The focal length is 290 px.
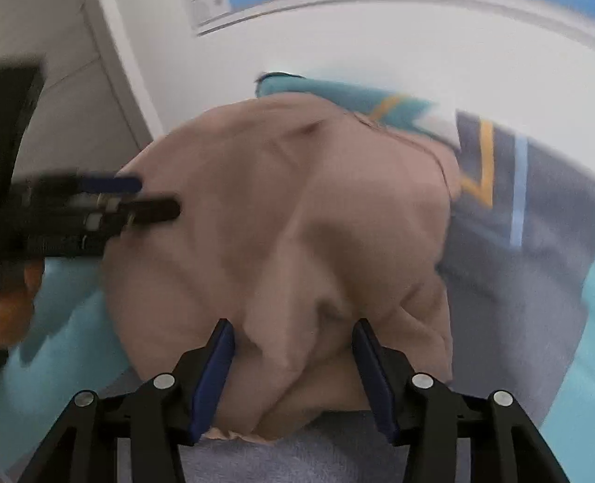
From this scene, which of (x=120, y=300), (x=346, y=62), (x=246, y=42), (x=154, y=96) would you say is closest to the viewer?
(x=120, y=300)

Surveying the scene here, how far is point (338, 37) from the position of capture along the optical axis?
0.232 m

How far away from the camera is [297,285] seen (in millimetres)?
106

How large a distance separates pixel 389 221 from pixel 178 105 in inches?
31.41

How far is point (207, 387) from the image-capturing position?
7.6 centimetres

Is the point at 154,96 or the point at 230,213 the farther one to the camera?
the point at 154,96

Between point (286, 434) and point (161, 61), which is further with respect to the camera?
point (161, 61)

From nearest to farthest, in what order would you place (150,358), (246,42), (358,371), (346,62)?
(358,371) < (150,358) < (346,62) < (246,42)

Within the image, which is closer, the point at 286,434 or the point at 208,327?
the point at 286,434

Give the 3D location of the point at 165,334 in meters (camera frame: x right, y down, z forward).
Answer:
(-0.065, 0.045, 0.125)

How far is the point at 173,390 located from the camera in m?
0.067

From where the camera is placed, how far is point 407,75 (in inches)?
8.08

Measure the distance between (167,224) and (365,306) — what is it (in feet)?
0.409

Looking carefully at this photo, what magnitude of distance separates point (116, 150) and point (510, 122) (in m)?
1.301

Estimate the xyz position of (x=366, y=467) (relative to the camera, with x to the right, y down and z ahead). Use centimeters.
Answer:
(2.9, 9.1, 8.8)

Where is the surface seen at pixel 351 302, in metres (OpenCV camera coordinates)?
(0.022, 0.024, 0.112)

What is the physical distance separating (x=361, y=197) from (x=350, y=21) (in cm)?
21.0

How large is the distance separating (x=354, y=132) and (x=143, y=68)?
1.030 meters

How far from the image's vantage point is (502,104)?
0.503ft

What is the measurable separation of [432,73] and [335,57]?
0.360 feet

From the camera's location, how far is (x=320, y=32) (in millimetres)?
244

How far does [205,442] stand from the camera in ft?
0.334

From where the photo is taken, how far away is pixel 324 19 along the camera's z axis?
0.229 meters
